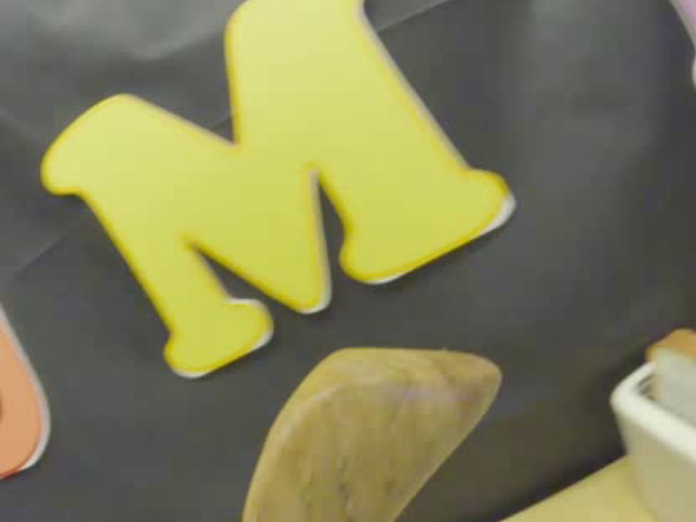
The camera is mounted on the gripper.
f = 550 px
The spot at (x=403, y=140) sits 44.6 cm from the camera.
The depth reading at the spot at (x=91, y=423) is 54.9 cm.
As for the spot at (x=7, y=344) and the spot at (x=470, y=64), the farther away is the spot at (x=7, y=344).
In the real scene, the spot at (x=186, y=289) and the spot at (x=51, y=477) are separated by 35.7 cm, point to point.
